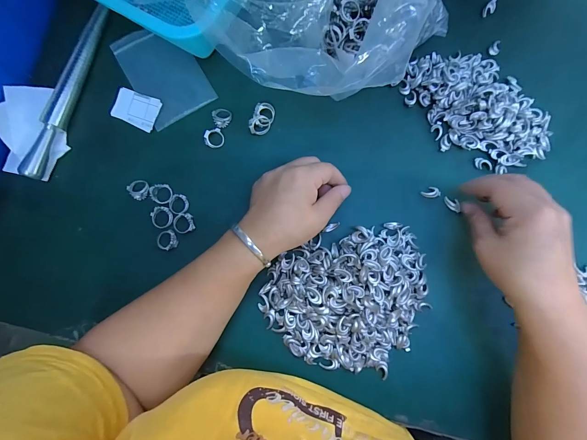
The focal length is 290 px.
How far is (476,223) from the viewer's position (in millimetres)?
272

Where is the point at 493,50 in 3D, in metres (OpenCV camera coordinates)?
(0.235, -0.198, 0.337)

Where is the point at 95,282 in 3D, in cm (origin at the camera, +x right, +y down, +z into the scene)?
(-21.7, 6.8, 31.5)

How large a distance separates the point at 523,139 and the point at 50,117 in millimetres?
514

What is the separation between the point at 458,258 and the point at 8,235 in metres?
0.50

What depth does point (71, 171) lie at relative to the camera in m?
0.33

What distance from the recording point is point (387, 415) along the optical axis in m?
0.29

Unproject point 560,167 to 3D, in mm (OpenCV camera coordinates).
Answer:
(295, -58, 317)

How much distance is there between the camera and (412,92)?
330 millimetres

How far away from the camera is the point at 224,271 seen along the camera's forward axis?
0.25 meters

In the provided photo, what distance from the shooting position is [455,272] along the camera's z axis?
1.017 ft

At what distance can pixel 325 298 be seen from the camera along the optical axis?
11.22 inches

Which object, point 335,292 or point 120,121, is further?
point 120,121

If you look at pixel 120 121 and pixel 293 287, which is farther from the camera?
pixel 120 121

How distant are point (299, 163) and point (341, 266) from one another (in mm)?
112

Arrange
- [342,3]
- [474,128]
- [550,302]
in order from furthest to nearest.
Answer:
1. [474,128]
2. [342,3]
3. [550,302]

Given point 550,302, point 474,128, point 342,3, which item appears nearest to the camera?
point 550,302

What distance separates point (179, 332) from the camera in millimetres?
243

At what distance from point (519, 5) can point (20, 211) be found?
24.90 inches

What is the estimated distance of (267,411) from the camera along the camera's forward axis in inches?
7.58

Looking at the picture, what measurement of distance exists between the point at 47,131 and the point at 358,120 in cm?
34.4

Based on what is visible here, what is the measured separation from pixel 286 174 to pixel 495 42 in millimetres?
307

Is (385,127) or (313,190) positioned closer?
(313,190)
